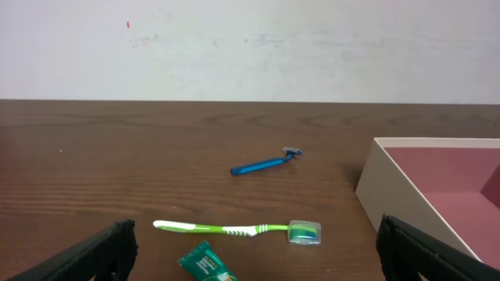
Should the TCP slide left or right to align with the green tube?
left
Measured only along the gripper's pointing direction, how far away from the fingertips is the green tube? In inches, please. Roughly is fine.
about 4 in
